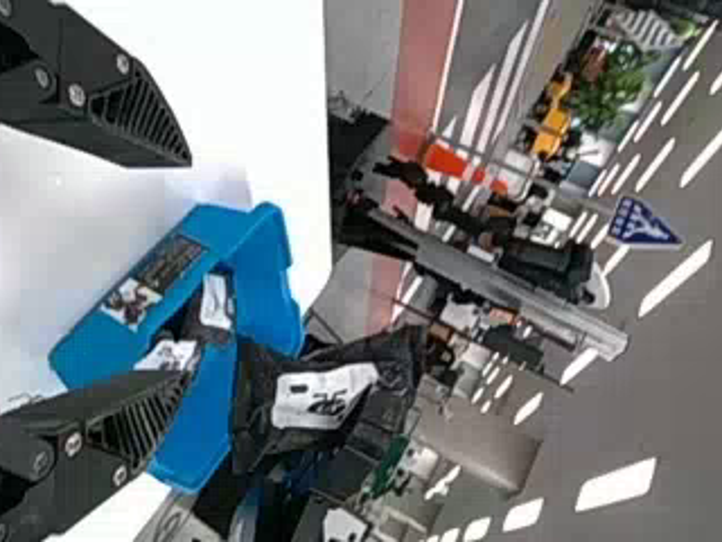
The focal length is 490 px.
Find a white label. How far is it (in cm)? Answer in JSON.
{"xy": [317, 398], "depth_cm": 31.0}
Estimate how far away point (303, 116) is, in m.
0.552
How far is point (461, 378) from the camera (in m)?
9.346
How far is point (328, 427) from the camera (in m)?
0.318
